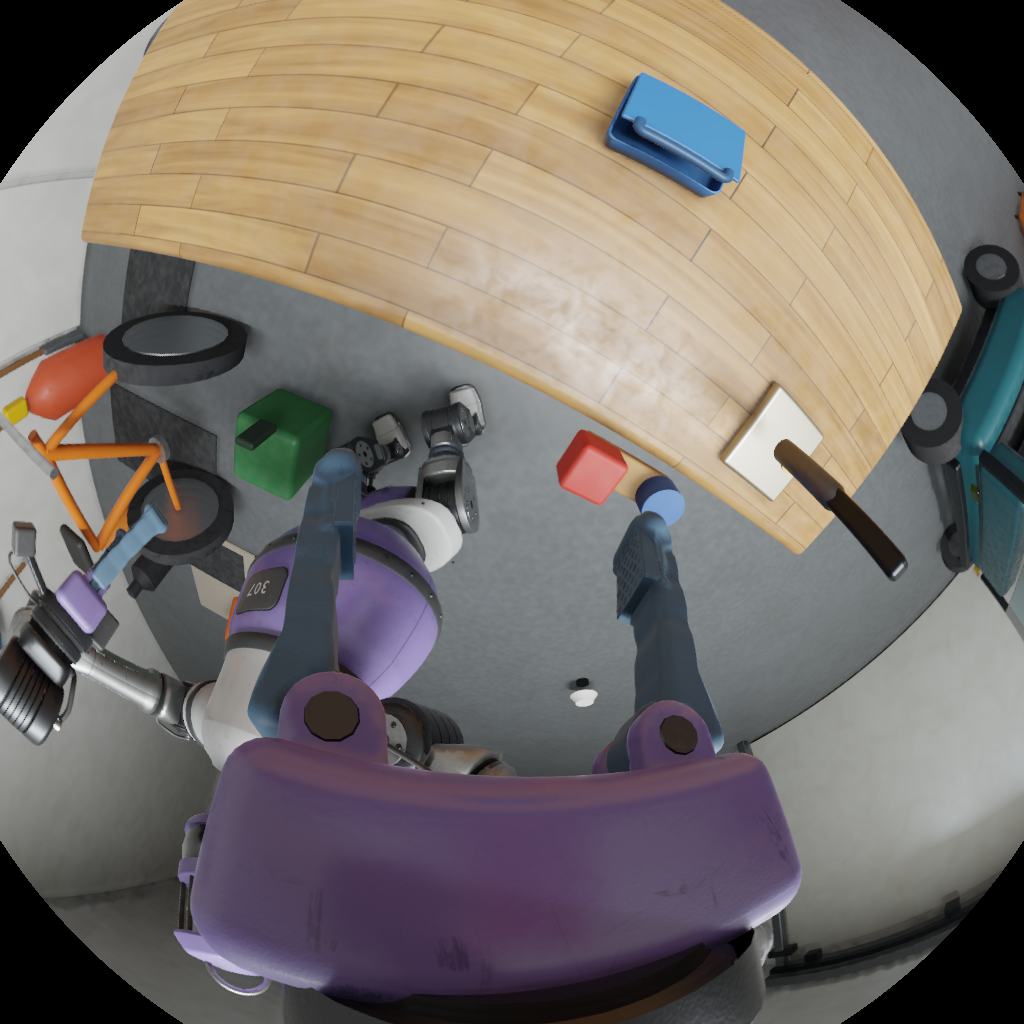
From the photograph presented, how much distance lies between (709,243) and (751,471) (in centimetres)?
35.4

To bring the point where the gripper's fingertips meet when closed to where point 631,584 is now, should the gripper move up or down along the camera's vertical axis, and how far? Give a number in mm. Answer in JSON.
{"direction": "down", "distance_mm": 24}

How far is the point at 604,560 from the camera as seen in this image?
1.792 m

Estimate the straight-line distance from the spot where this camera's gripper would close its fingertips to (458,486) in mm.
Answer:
735

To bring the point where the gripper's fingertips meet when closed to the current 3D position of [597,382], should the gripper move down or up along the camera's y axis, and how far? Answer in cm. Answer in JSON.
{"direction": "up", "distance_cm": 17.4}

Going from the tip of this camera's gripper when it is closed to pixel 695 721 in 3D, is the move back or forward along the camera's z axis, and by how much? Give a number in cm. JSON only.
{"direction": "back", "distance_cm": 7.4}

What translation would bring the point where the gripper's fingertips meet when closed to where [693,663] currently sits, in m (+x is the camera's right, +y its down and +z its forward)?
(0.051, 0.039, -0.056)

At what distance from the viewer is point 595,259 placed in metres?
0.367

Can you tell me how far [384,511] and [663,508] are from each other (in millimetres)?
587

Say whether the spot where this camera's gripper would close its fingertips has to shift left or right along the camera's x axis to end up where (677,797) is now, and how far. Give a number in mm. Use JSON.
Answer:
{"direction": "right", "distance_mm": 29}

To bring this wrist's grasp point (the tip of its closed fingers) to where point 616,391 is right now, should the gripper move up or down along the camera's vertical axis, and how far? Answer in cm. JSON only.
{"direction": "up", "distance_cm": 16.4}

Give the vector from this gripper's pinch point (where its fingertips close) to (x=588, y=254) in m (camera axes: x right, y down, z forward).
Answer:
(0.099, -0.314, 0.229)

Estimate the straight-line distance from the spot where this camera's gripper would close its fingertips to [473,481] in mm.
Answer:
853

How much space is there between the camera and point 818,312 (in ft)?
1.185

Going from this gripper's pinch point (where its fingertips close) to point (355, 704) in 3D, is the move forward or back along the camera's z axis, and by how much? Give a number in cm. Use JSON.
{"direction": "back", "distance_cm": 8.6}

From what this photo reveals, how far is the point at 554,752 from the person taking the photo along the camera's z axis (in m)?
3.586

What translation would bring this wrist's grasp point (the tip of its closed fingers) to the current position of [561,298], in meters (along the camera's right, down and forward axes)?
(0.067, -0.265, 0.264)

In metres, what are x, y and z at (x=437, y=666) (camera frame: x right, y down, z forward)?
(-0.533, 1.105, 2.428)

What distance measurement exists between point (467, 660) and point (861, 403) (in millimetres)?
2467

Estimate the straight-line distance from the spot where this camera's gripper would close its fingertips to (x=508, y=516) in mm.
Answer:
1511
